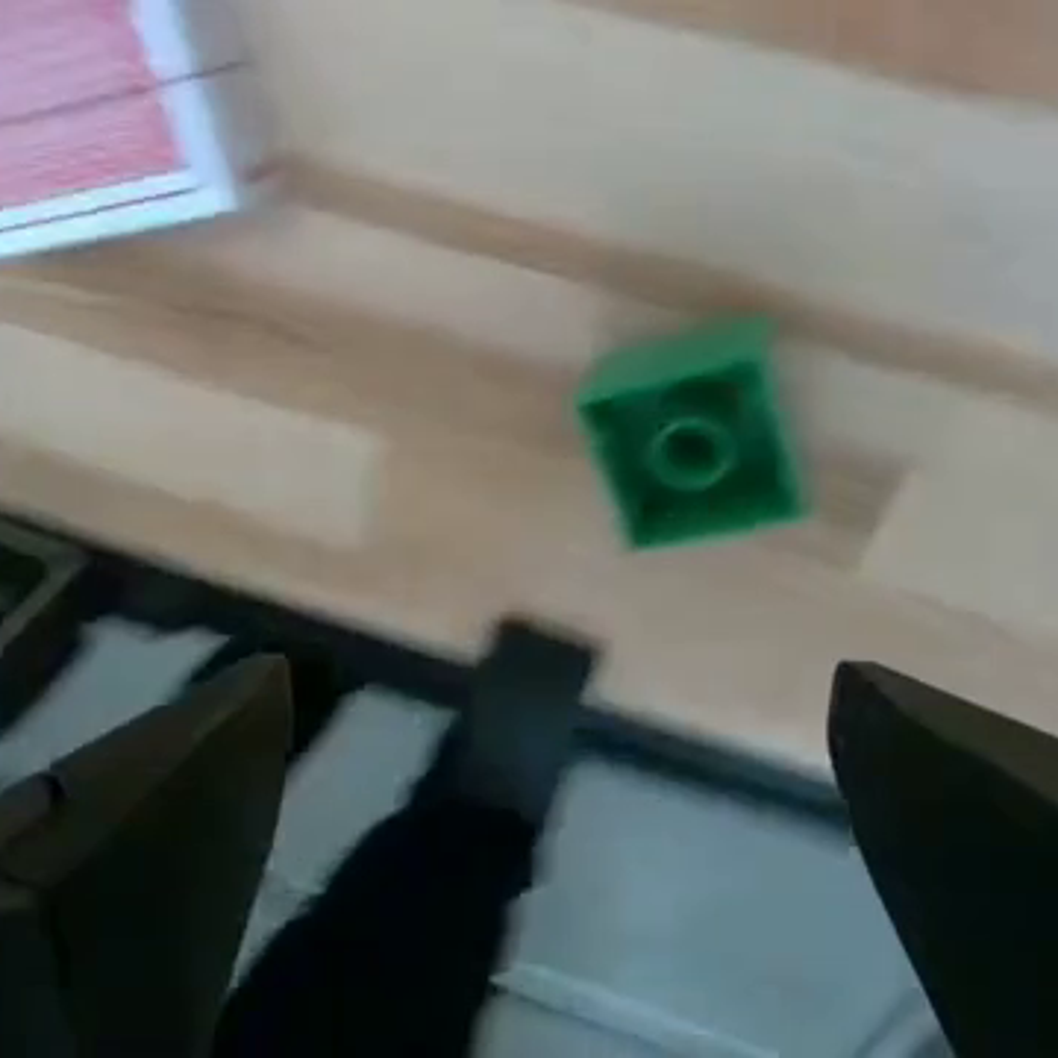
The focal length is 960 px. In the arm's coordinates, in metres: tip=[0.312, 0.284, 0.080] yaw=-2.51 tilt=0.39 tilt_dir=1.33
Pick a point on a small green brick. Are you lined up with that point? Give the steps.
Small green brick: at (686, 442)
Where the gripper would land: (660, 422)
Offset right in the image ≈ 0.004 m
Offset up in the image ≈ -0.005 m
Image right, in the arm's axes = (cos(yaw), sin(yaw)) = (cos(-2.51), sin(-2.51)) = (-0.807, -0.590)
Image up, in the arm's axes = (-sin(yaw), cos(yaw)) = (0.590, -0.807)
Move = offset right × image right + offset up × image up = 0.004 × (-0.807, -0.590) + (-0.005) × (0.590, -0.807) = (-0.006, 0.002) m
Target = tip + move = (0.312, 0.284) + (-0.006, 0.002) = (0.306, 0.286) m
Length of the move = √((-0.006)² + 0.002²) = 0.006 m
Lined up (within 0.02 m)? 0.006 < 0.02, so yes
